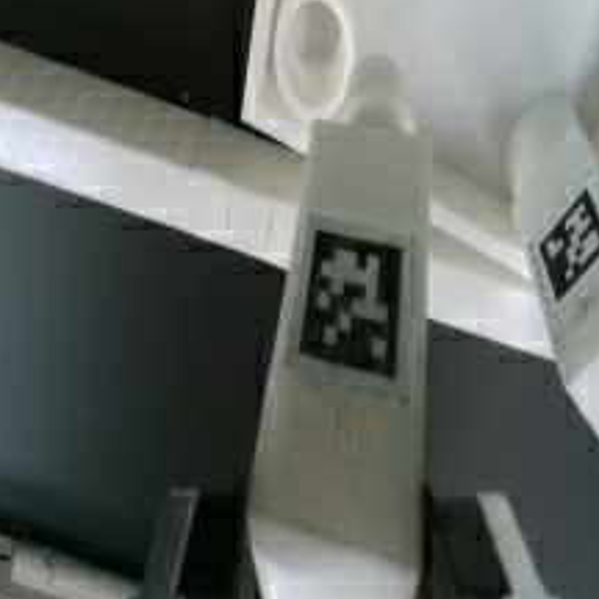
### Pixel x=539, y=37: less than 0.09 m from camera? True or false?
false

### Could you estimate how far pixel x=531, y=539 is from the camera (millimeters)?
320 mm

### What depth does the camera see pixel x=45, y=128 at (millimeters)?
197 mm

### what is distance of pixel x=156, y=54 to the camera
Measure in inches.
8 in

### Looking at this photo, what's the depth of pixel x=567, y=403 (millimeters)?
270 mm

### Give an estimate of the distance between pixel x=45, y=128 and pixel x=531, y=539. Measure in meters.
0.34 m

